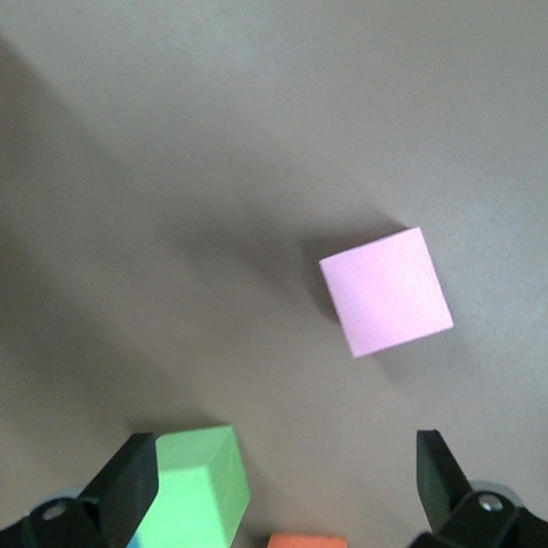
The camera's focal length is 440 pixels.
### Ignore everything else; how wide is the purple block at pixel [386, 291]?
5.6 centimeters

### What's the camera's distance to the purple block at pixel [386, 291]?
24.1 centimeters

